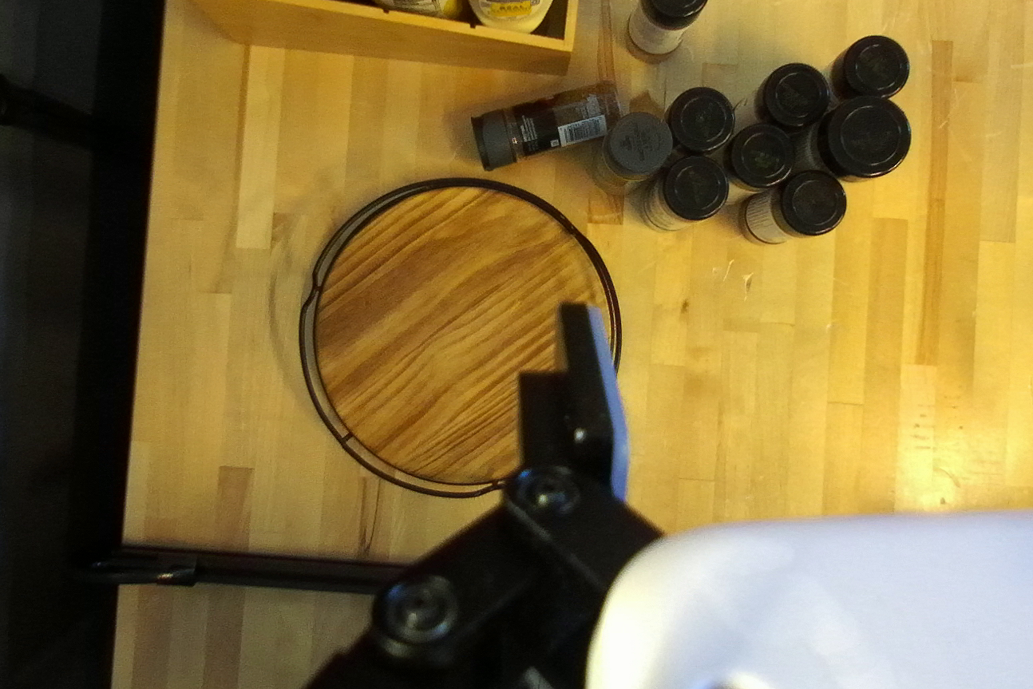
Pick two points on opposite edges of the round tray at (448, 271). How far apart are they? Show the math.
True size ≈ 24.5 cm
Edge pixels: (338, 440), (560, 213)
Apparent size = √((560 - 338)² + (440 - 213)²) = 318 px
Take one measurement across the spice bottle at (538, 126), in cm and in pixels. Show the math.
True size ≈ 11.1 cm
Edge pixels: (477, 145), (617, 102)
Apparent size = √((617 - 477)² + (145 - 102)²) = 146 px
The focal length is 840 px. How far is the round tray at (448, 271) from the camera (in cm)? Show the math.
Depth = focal length × true size / apparent size = 840 × 24.5 / 318 = 64.7 cm
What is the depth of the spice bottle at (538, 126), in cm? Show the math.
Depth = focal length × true size / apparent size = 840 × 11.1 / 146 = 63.9 cm
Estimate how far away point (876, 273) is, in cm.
66.6
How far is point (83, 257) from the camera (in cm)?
85.9
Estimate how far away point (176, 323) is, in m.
0.677
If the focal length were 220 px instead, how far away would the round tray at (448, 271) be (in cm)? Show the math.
Depth = focal length × true size / apparent size = 220 × 24.5 / 318 = 16.9 cm
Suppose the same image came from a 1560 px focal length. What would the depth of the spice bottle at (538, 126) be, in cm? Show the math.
Depth = focal length × true size / apparent size = 1560 × 11.1 / 146 = 118.6 cm
